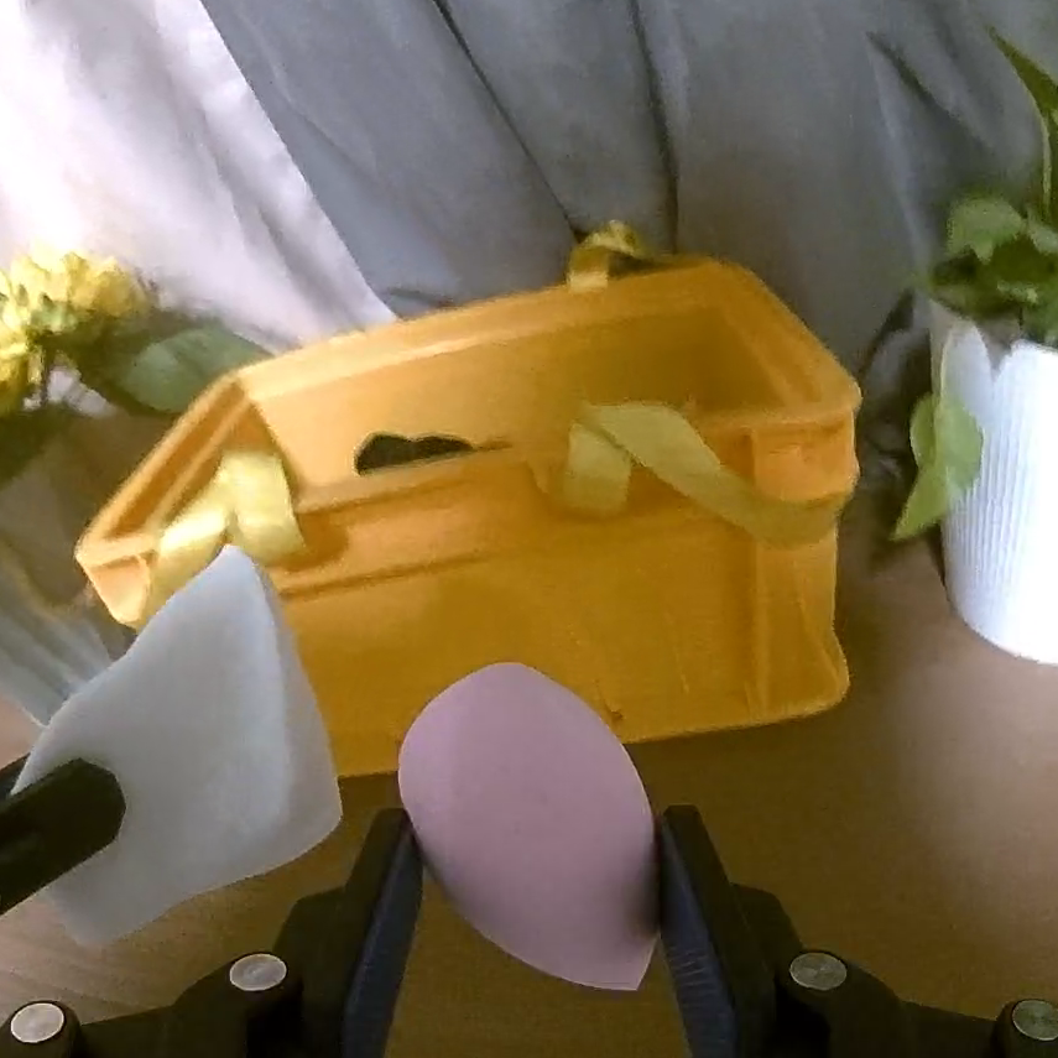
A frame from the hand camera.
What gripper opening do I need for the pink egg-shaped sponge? 0.032 metres
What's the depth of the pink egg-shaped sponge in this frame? 0.104 metres
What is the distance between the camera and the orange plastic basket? 0.264 metres
